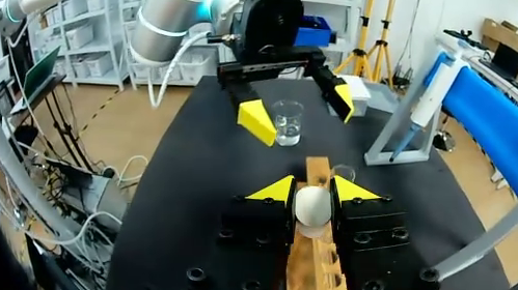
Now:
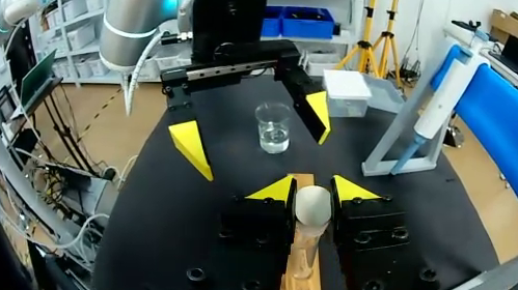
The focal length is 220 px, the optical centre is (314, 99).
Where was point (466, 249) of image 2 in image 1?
[459, 227]
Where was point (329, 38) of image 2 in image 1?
[326, 46]
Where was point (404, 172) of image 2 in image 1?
[401, 162]
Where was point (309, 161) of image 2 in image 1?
[318, 152]
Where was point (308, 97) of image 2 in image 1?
[336, 88]
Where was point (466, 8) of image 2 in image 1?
[458, 18]
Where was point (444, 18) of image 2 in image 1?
[436, 27]
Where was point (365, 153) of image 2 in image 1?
[367, 146]
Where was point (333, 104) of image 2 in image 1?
hidden
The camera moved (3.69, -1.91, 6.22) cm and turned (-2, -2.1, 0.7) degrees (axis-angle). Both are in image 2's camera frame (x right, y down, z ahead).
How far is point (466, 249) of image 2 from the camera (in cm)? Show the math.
Match in image 1: (459, 227)
Lens distortion: too large to triangulate
Estimated depth ≈ 23.8 cm
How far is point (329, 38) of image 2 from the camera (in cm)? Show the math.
Match in image 1: (326, 46)
Lens distortion: small
With the camera's turn undone = (326, 46) rotated by (2, 2.1, -0.7) degrees = (334, 37)
Disparity in x = 334 − 329 = 5 px, too small to triangulate
Estimated depth ≈ 176.3 cm
